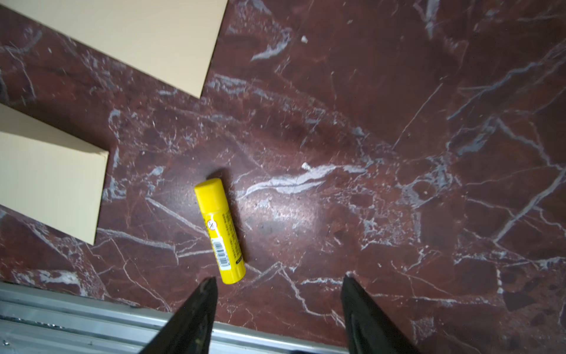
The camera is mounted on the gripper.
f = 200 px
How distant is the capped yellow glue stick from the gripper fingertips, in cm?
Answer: about 10.8 cm
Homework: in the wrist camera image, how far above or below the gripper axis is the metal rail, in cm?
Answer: down 18.6 cm
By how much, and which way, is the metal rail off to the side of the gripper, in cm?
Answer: left 24.5 cm
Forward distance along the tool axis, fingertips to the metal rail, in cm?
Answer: about 8.9 cm
